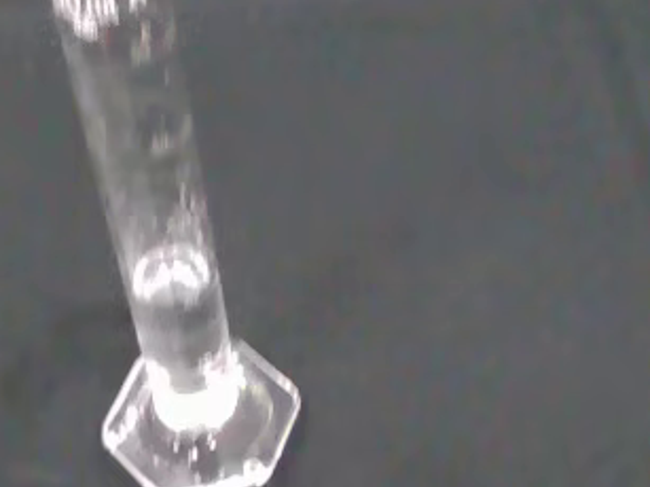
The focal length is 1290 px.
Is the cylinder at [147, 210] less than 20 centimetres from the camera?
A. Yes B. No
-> B
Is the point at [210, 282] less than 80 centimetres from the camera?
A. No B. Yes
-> B
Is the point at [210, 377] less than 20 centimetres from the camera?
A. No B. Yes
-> A
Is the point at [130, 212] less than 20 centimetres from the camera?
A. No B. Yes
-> A
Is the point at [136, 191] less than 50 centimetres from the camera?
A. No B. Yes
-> B
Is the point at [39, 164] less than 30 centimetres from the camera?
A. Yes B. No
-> B
